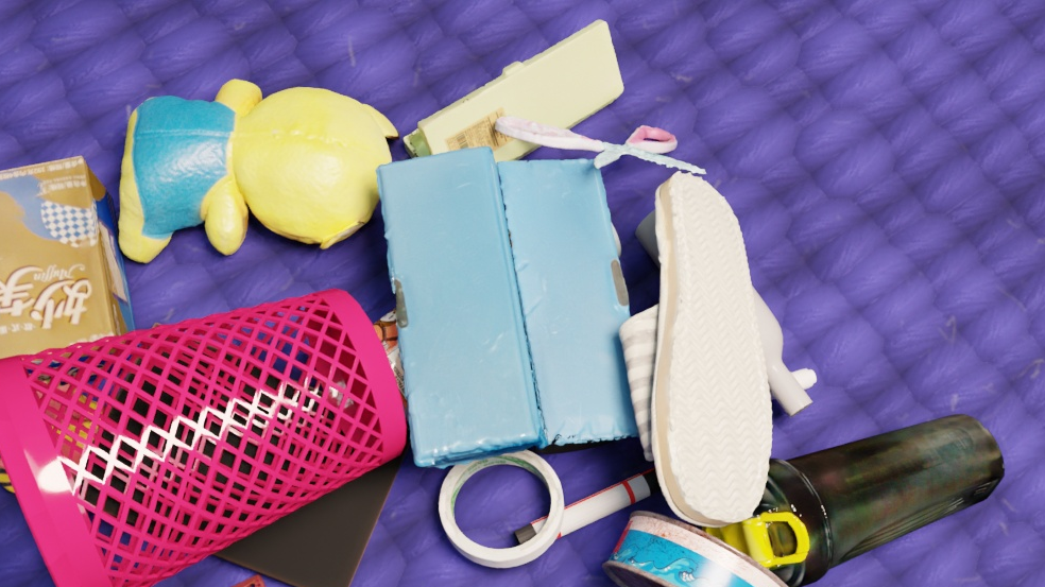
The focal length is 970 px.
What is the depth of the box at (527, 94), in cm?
82.0
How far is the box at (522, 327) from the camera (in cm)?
69.7
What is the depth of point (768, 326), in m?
0.76
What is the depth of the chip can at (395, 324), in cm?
75.9
